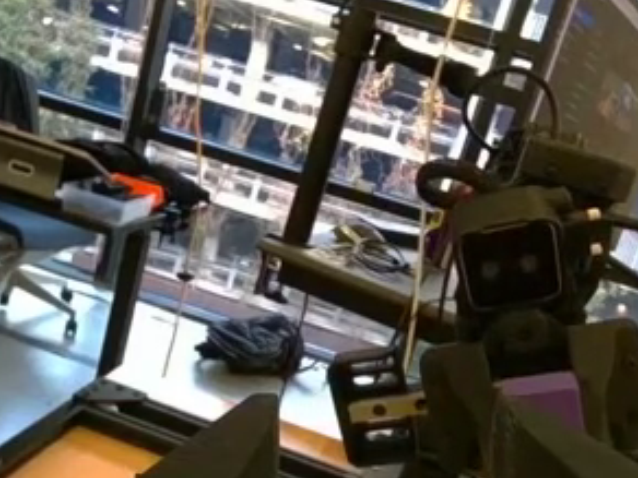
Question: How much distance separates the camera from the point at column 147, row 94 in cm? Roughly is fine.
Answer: 358 cm.

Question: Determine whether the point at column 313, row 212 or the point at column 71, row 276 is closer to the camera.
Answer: The point at column 313, row 212.

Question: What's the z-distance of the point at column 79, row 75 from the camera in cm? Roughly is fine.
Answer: 364 cm.

